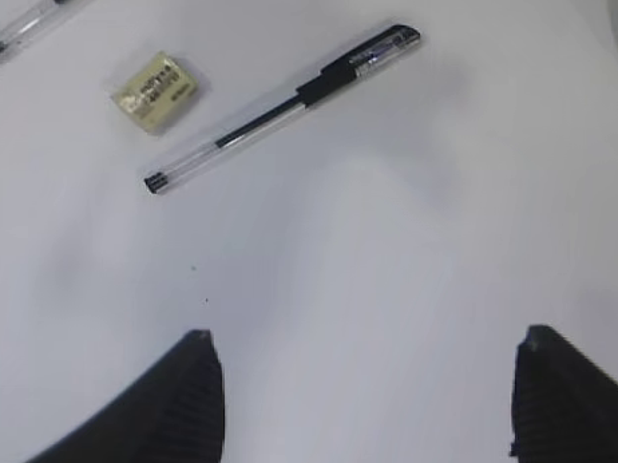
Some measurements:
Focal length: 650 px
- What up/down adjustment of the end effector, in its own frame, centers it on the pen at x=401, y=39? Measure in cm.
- up: 1.5 cm
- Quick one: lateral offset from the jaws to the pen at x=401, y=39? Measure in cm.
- right: 2.2 cm
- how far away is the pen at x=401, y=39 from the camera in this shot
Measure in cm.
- 32.6 cm
